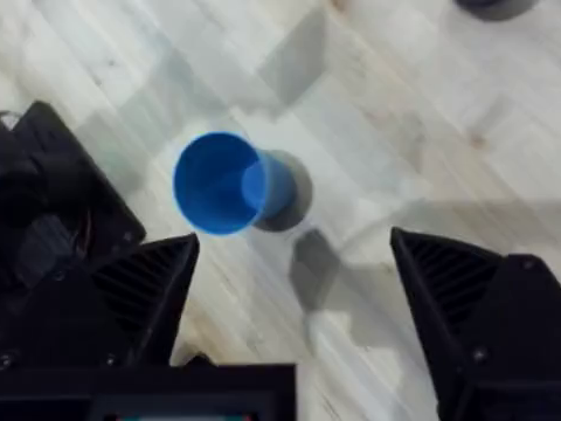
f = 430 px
From the viewpoint of this photo, the blue cup at pixel 226,185 is 40 centimeters away.
In this image, the depth of the spot at pixel 87,250 is roughly 45 centimeters.
From the camera's viewpoint, the closer of the spot at pixel 173,140 and the spot at pixel 490,153 is the spot at pixel 490,153.
The spot at pixel 409,56 lies at roughly 36 centimeters from the camera.
In camera coordinates, the spot at pixel 343,43 has a depth of 38 centimeters.
From the viewpoint of this photo, the spot at pixel 449,163 is 36 centimeters away.
The spot at pixel 387,305 lies at roughly 37 centimeters from the camera.
